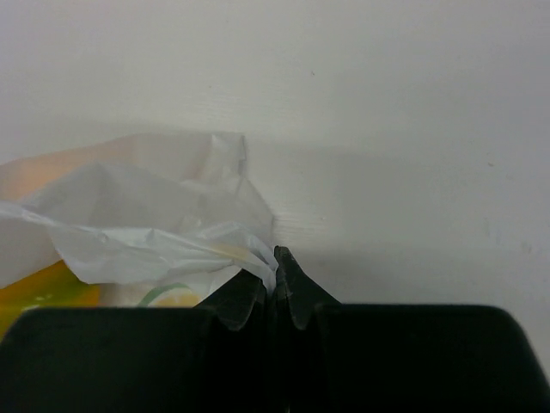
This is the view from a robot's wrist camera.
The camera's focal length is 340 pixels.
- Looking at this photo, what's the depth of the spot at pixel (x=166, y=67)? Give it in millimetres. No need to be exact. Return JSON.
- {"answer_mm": 323}
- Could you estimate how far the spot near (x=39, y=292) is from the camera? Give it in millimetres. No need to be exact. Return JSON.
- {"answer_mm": 211}
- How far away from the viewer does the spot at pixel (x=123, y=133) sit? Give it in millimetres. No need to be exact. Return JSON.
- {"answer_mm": 316}
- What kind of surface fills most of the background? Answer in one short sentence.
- The background is a plain, white surface with a few small marks.
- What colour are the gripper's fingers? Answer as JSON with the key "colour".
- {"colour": "black"}
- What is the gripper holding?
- A thin plastic bag
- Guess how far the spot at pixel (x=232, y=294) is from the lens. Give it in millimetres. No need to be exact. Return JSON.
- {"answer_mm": 89}
